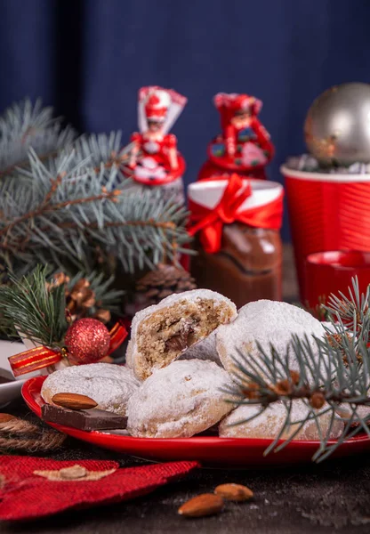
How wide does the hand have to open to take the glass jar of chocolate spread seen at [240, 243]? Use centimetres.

Somewhere near 6.3 cm.

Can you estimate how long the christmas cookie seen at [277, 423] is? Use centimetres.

Roughly 6.2 cm at its longest.

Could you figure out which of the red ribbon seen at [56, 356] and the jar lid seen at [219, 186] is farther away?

The jar lid is the more distant one.

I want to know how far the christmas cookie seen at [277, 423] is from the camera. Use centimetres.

It's 56.7 cm away.

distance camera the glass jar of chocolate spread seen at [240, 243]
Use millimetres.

About 820 mm.

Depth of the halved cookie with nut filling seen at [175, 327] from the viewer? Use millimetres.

Looks like 615 mm.

